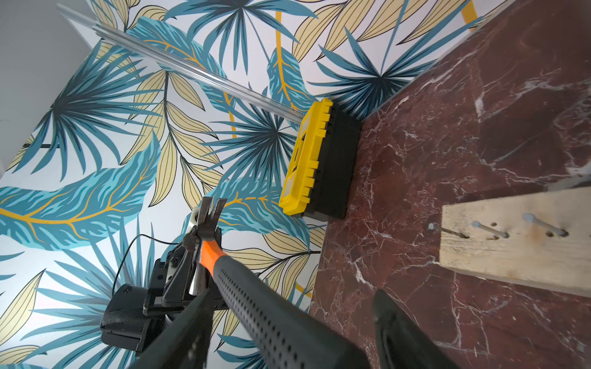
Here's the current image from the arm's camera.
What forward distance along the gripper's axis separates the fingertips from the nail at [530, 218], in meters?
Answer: 0.085 m.
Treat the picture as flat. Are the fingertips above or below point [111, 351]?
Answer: Above.
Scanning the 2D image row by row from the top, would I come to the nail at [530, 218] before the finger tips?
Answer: Yes.
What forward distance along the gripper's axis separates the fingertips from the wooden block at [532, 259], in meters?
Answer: 0.083 m.
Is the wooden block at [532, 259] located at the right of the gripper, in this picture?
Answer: Yes.
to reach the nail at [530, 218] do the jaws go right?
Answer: Yes.
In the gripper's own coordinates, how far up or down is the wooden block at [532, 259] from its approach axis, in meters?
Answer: Down 0.060 m.
